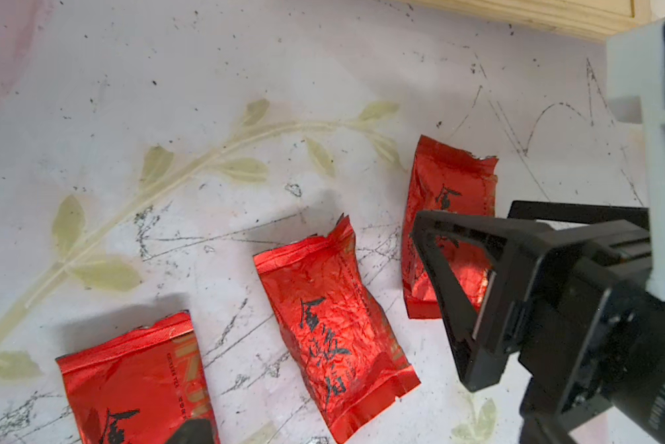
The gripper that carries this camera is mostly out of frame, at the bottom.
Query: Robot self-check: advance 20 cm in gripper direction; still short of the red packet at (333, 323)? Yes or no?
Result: No
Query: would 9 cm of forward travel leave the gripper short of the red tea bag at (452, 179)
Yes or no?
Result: Yes
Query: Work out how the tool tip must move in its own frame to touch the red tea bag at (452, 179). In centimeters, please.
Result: right: 5.0, down: 2.5, forward: 17.4
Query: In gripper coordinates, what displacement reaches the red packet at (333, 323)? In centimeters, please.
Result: left: 1.7, down: 6.6, forward: 10.6
